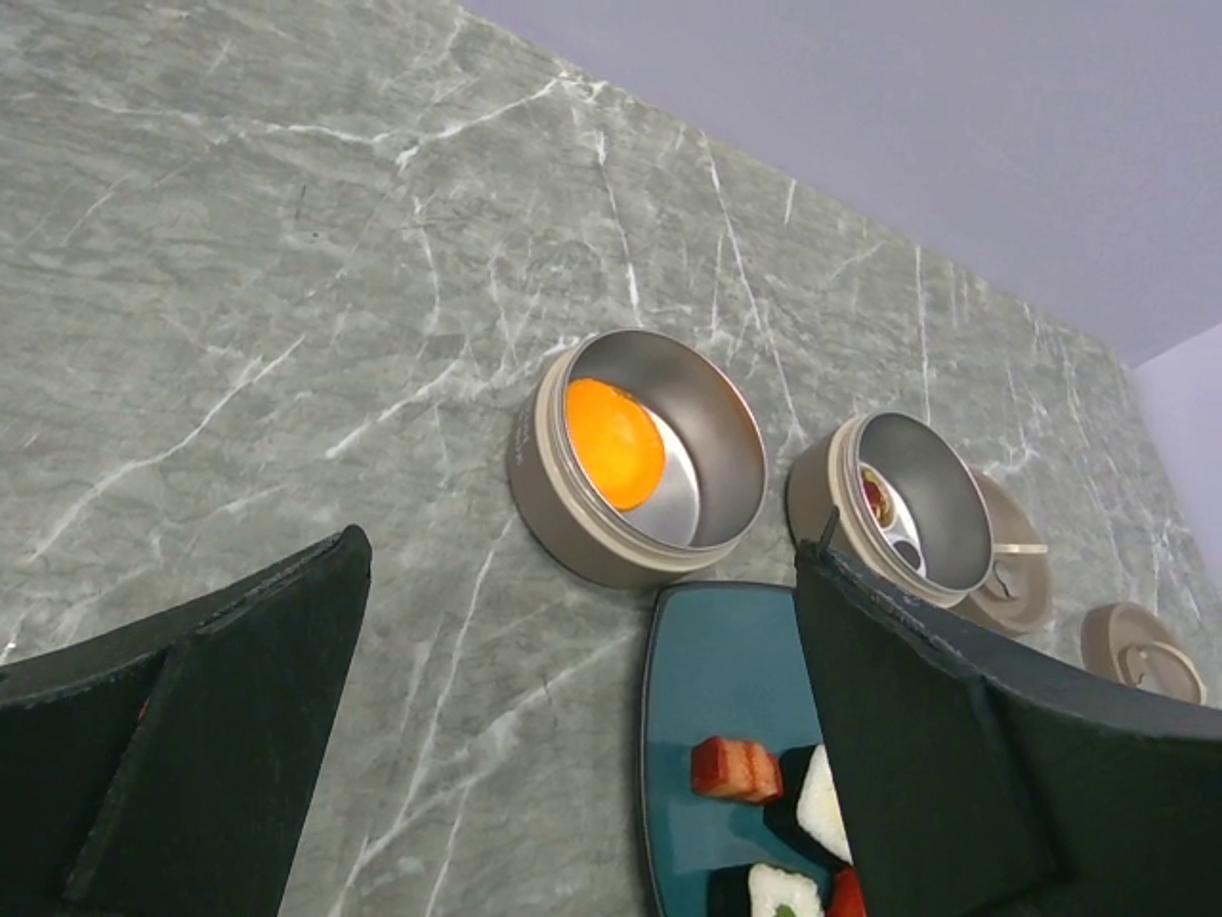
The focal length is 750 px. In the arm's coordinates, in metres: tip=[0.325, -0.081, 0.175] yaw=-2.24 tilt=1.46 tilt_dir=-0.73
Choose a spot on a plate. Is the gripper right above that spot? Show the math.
Plate: at (716, 660)
Spot straight below the gripper: (360, 716)
Offset right in the picture ≈ 0.147 m
Offset up in the picture ≈ 0.043 m
Picture right, in the arm's axes = (cos(yaw), sin(yaw)) = (cos(-2.24), sin(-2.24)) = (-0.620, -0.784)
Picture up, in the arm's axes = (-sin(yaw), cos(yaw)) = (0.784, -0.620)
Move = offset right · picture right + offset up · picture up = 0.147 · (-0.620, -0.784) + 0.043 · (0.784, -0.620) = (-0.057, -0.142) m
New position = tip + move = (0.325, -0.081) + (-0.057, -0.142) = (0.268, -0.223) m
Length of the move = √((-0.057)² + (-0.142)²) = 0.153 m
Lined up (within 0.02 m)? 0.153 ≥ 0.02, so no
